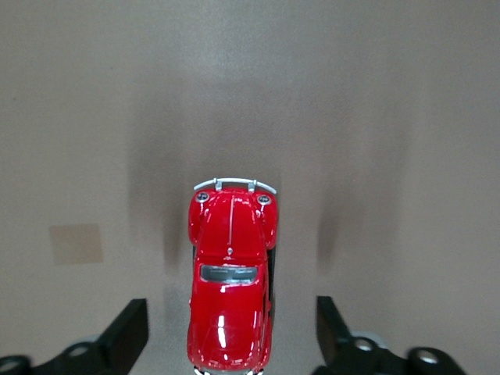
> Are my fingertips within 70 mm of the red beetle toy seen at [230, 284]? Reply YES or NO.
YES
